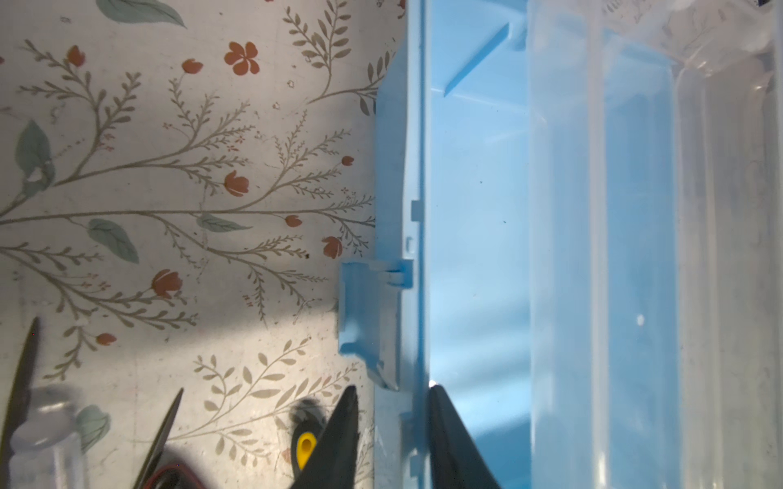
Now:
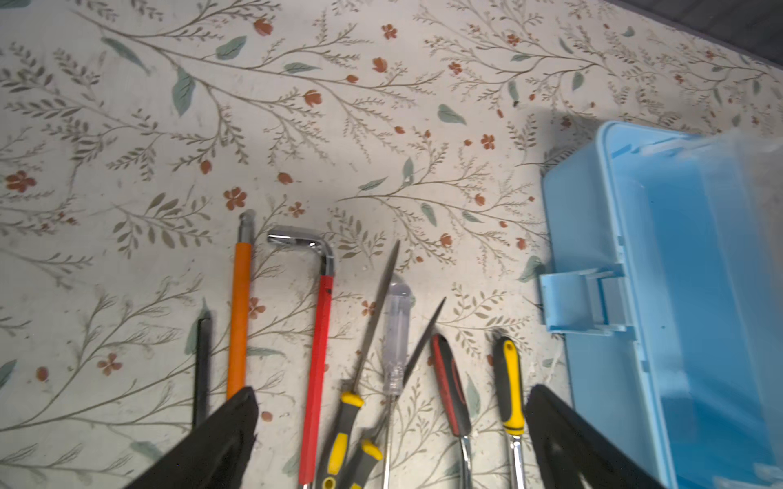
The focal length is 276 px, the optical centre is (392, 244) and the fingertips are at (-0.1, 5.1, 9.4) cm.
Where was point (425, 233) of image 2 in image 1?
[110, 284]
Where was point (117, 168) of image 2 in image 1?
out of view
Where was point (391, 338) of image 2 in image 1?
out of view
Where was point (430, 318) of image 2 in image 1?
[154, 437]
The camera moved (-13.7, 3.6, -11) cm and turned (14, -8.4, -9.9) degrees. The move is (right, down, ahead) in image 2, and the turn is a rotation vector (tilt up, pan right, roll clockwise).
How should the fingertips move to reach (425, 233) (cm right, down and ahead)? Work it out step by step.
In image 1: (110, 284)
Lens distortion: small
With the camera's turn undone = (110, 284) rotated by (-14, 8.4, 9.9) degrees = (165, 303)
Parallax in x = 165 - 425 = -260 px
Pixels from centre = 165 - 392 = -227 px
Depth = (focal length * move right - pixels from centre * move ahead) / parallax = (276 * (-13.7) - (-227) * (-11)) / (-260) = (-3781.2 - 2497) / (-260) = -6278.2 / (-260) = 24.1 cm
Right of the camera = (x - centre x) * depth / focal length = (425 - 392) * 24.1 / 276 = 2.9 cm
Down from the camera = (y - centre y) * depth / focal length = (233 - 244) * 24.1 / 276 = -1.0 cm
From the fingertips = (right, down, depth) - fingertips = (2.9, -1.0, 24.1) - (-0.1, 5.1, 9.4) = (3.0, -6.1, 14.7) cm
Between the fingers? no
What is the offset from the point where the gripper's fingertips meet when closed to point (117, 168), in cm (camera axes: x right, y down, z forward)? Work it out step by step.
In image 1: out of view, so can't triangulate
Depth: about 19.5 cm
Right of the camera: about -19.5 cm
Down from the camera: about -5.1 cm
From the fingertips = (right, down, depth) - fingertips = (-19.5, -5.1, 19.5) - (-0.1, 5.1, 9.4) = (-19.4, -10.2, 10.1) cm
Between the fingers? no
